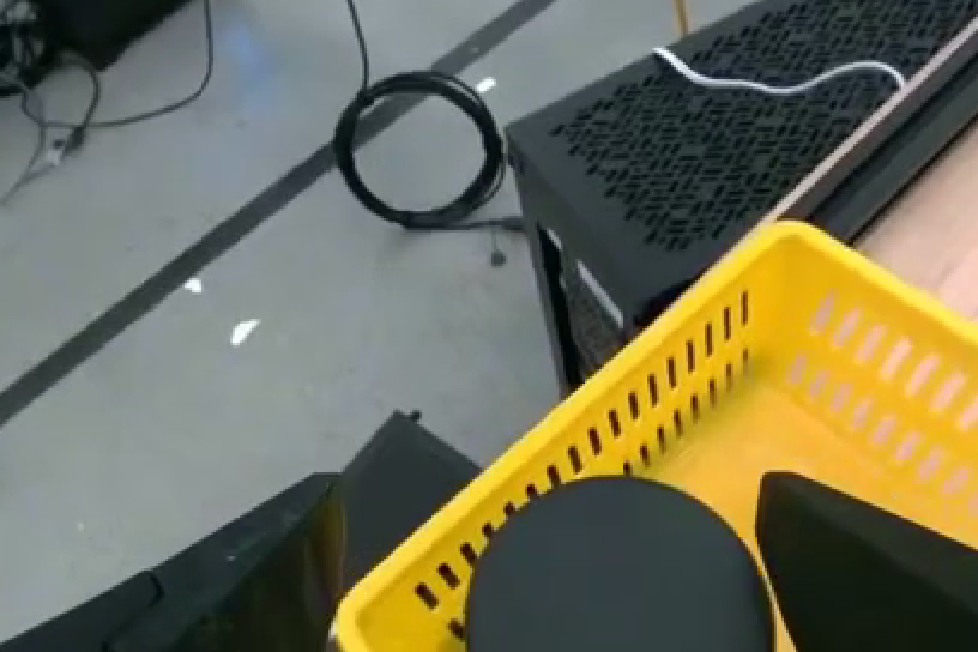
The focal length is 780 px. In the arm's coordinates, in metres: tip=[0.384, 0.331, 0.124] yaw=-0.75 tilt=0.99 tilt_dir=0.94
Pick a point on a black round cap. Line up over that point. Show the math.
Black round cap: pixel (626, 619)
Where the gripper would land: (558, 539)
Error right in the image ≈ 0.009 m
Error up in the image ≈ -0.013 m
Image right, in the arm's axes = (cos(yaw), sin(yaw)) = (cos(-0.75), sin(-0.75)) = (0.732, -0.682)
Image up, in the arm's axes = (-sin(yaw), cos(yaw)) = (0.682, 0.732)
Move = error right · image right + error up · image up = 0.009 · (0.732, -0.682) + (-0.013) · (0.682, 0.732) = (-0.002, -0.016) m
Target = tip + move = (0.384, 0.331) + (-0.002, -0.016) = (0.382, 0.315) m
Distance to move = √((-0.002)² + (-0.016)²) = 0.016 m
Lined up before the move (within 0.02 m)? 0.016 < 0.02, so yes
